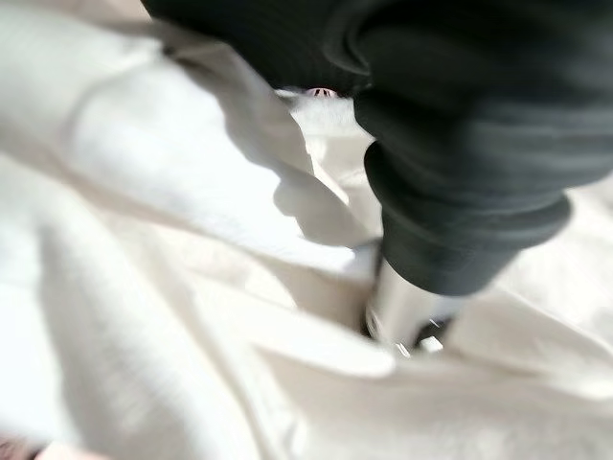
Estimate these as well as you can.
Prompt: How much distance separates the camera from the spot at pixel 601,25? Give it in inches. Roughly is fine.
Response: about 3 inches

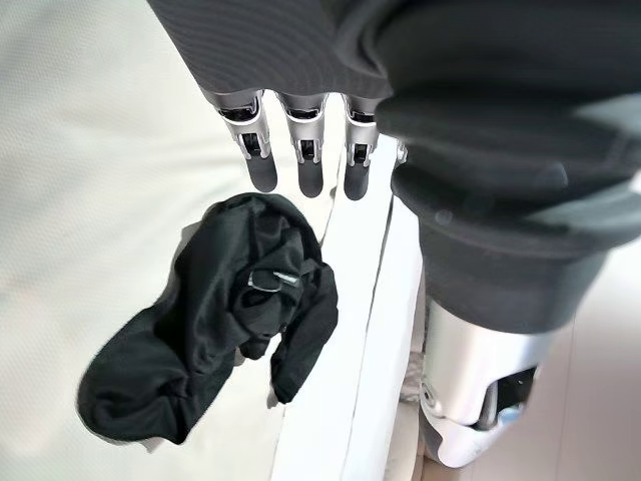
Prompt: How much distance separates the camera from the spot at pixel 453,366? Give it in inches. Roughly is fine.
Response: about 3 inches

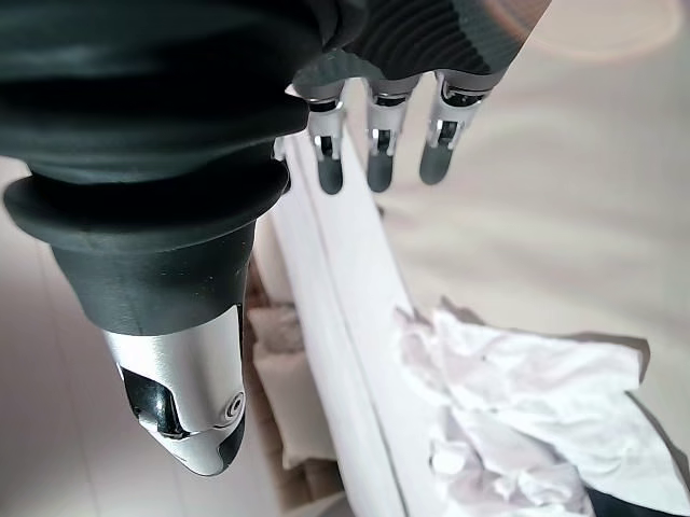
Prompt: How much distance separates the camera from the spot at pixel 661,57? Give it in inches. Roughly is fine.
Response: about 10 inches

